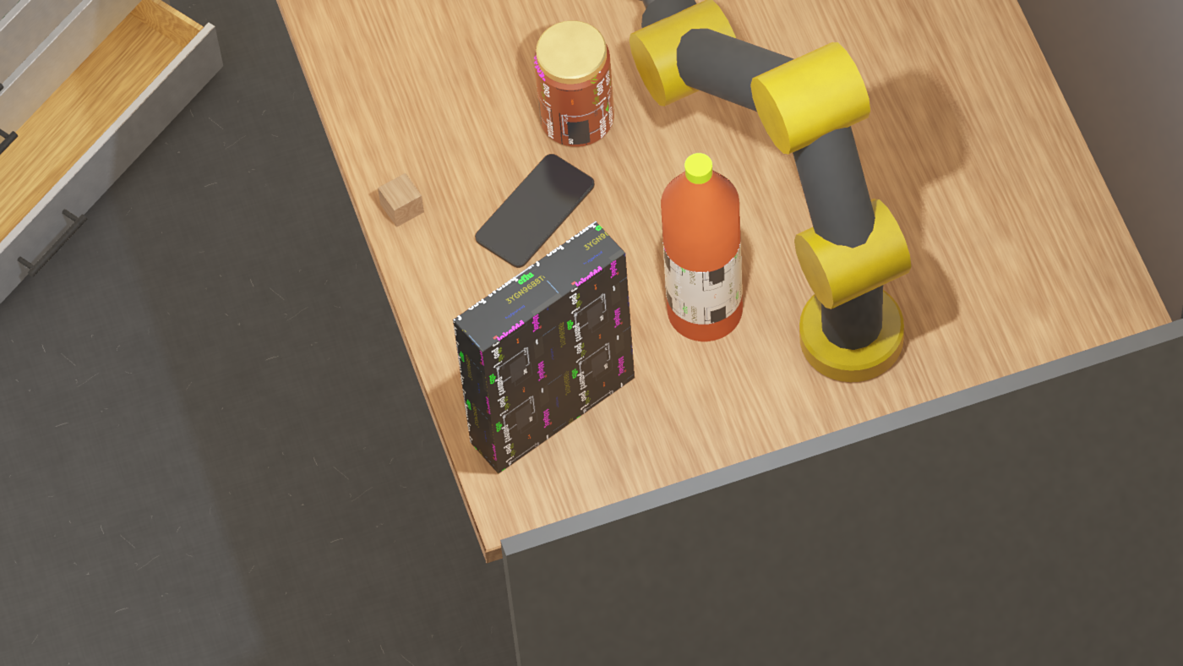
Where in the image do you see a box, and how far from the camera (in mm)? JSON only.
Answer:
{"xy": [546, 346], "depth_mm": 4784}

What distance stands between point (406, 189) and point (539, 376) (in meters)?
0.376

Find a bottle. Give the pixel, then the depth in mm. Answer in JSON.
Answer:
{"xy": [702, 252], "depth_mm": 4837}

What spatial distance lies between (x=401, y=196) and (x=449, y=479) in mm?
929

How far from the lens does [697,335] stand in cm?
499.6

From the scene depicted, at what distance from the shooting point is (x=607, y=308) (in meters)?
4.815

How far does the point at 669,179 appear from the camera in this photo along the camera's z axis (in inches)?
201.66

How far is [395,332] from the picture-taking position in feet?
19.884

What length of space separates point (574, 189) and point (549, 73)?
156 mm

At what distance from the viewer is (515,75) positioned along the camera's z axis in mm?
5207

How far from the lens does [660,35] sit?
4.912 m

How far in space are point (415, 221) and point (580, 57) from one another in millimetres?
281

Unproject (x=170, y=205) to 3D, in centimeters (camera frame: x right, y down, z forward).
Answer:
(-60.2, -18.2, 618.4)

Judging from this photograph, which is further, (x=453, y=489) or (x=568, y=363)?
(x=453, y=489)

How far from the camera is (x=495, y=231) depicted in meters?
5.087

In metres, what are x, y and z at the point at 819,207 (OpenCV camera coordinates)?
(0.251, -0.138, 4.770)

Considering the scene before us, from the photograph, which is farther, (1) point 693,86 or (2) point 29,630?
(2) point 29,630

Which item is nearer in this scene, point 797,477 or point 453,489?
point 797,477

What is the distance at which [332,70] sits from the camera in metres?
5.223
